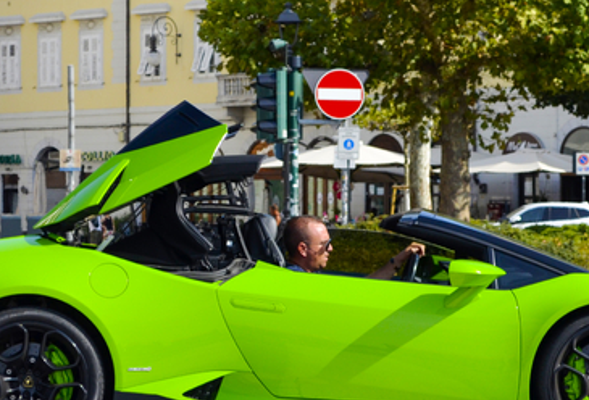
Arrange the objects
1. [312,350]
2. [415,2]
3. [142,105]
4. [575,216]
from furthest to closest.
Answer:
[142,105] > [575,216] > [415,2] > [312,350]

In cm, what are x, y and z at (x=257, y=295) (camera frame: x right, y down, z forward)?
(-18, 45, 657)

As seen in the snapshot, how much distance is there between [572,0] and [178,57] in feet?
93.3

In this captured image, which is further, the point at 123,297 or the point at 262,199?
the point at 262,199

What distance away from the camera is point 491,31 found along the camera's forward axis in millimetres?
23745

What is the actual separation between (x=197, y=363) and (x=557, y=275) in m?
1.79

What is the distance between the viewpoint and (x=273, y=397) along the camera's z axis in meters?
6.51

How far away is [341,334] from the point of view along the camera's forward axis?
651cm

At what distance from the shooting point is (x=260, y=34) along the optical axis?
2549 centimetres

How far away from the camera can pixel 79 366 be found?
6.51m

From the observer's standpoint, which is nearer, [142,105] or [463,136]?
[463,136]

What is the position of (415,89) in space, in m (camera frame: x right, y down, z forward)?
(2.21, -2.01, 25.32)

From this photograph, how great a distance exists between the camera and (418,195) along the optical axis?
28.6 m

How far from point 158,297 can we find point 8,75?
4895 centimetres

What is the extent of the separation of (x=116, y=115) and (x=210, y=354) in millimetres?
45389

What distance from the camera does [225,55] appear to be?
85.8ft

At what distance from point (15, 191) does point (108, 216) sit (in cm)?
4719

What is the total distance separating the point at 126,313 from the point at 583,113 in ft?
118

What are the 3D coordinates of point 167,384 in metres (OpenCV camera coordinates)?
(-0.60, 0.87, 6.51)

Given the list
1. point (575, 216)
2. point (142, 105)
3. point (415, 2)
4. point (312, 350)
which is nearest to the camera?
point (312, 350)

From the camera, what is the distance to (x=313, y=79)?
1679 centimetres

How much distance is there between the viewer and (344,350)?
650cm

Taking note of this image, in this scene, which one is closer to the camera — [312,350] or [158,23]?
[312,350]
